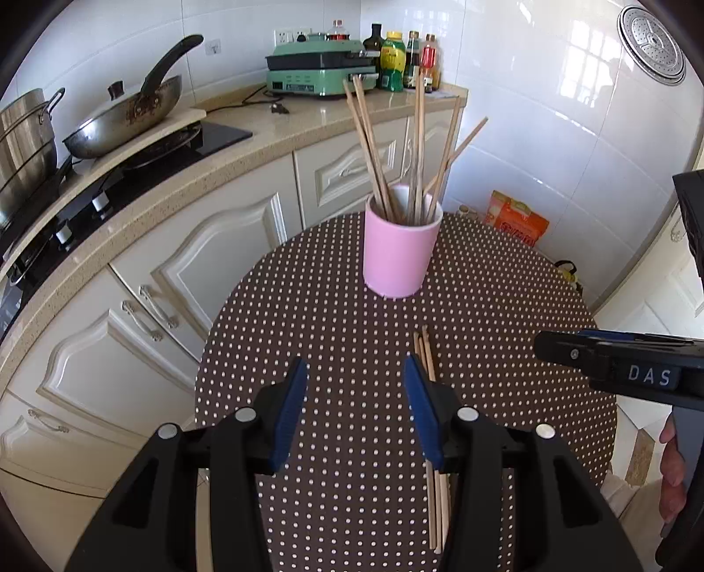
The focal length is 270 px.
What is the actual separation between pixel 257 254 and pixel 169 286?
224mm

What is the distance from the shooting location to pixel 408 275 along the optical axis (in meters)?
0.32

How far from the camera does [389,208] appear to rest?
0.30 m

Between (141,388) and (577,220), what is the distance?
1600 mm

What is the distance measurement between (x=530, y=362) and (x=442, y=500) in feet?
0.67

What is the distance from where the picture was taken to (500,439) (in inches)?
2.40

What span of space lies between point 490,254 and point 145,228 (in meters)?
0.57

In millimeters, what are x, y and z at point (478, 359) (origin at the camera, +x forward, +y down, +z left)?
(297, 76, -150)

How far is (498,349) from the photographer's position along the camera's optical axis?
0.995 feet

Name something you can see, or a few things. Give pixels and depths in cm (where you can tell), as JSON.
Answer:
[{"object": "round desk", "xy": [335, 308], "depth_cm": 34.0}, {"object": "loose chopsticks", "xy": [426, 353]}, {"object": "smooth pink cylindrical cup", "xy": [401, 251], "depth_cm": 28.3}]

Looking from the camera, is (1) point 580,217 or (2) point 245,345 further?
(1) point 580,217

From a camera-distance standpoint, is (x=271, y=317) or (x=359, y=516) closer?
(x=359, y=516)

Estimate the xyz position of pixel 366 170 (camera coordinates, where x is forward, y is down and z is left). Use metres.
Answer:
(0.711, -0.355, -0.036)

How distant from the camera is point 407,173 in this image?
2.794 feet

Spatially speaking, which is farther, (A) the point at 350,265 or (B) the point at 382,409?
(A) the point at 350,265

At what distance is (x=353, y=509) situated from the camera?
200 mm

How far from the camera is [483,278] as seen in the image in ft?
1.23

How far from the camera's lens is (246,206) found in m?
0.50
